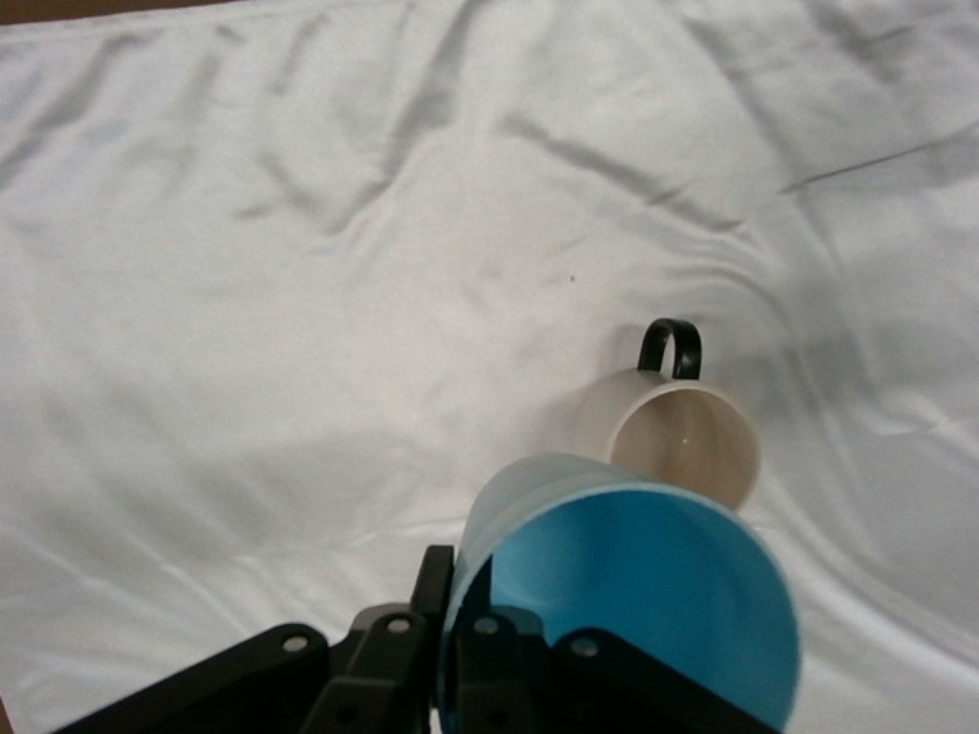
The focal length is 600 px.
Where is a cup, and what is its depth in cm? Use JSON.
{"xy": [678, 431], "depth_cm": 41.4}
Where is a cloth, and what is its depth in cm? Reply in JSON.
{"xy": [331, 251], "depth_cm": 37.9}
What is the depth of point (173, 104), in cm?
35.8
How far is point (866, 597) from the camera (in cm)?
45.5
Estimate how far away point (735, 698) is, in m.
0.140
